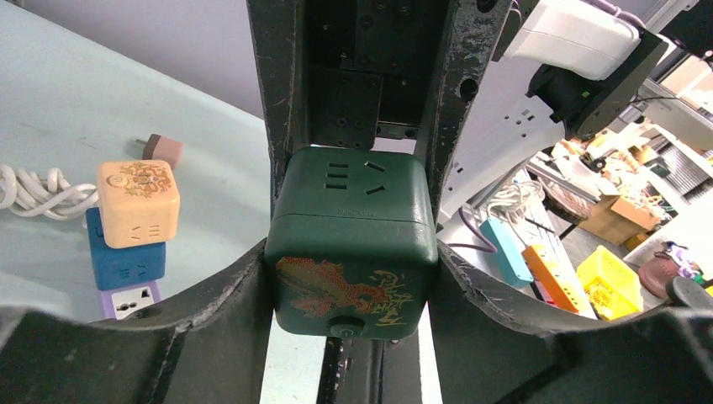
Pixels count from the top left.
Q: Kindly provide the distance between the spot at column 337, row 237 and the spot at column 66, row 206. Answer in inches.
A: 16.9
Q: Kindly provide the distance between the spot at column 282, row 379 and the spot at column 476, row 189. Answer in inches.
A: 13.1
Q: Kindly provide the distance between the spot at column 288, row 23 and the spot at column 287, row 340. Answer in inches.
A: 15.0
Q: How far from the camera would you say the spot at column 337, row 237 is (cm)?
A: 11.4
